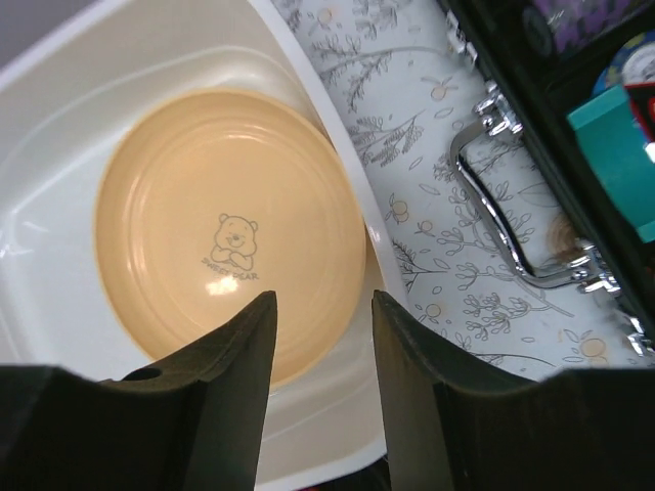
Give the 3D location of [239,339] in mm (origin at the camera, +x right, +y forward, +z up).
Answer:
(-21, 96, -21)

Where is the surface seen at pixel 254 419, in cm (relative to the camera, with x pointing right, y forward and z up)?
(-1.9, 10.2, -4.3)

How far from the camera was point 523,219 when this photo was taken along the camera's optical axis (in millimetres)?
238

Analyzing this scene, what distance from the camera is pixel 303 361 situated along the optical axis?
25.8 cm

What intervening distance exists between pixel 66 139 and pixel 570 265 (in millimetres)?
341

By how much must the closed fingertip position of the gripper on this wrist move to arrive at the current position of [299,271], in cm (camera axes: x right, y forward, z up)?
(-1.8, 12.6, 0.4)

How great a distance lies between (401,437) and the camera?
9.0 cm

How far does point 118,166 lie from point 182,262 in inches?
3.20

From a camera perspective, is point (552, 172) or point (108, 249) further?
point (108, 249)

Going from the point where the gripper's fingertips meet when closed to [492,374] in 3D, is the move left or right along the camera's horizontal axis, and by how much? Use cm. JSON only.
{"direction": "right", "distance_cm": 3.2}

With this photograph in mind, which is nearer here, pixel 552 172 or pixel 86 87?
pixel 552 172

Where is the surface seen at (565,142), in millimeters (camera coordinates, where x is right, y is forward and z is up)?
(115, 193, 52)

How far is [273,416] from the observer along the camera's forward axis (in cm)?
27.0

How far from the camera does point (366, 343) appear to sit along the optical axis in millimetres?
269

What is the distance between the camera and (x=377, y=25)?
248 mm

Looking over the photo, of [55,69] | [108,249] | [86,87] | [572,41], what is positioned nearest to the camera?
[572,41]

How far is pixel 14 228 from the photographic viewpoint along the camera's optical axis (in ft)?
1.114

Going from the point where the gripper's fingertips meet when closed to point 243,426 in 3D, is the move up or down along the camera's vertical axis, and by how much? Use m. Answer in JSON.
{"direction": "down", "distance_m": 0.020}

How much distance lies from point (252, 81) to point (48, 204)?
0.206m

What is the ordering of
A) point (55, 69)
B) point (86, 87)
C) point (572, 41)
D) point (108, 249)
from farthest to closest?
point (108, 249) > point (86, 87) > point (55, 69) > point (572, 41)

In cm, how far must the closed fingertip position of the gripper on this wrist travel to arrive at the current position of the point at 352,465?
10.1

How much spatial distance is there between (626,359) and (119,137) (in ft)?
1.210

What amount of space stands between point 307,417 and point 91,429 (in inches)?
9.02

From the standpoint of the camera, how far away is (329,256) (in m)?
0.266

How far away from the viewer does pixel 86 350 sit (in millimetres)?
339

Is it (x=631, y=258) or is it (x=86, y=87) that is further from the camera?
(x=86, y=87)

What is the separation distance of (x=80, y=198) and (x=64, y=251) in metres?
0.048
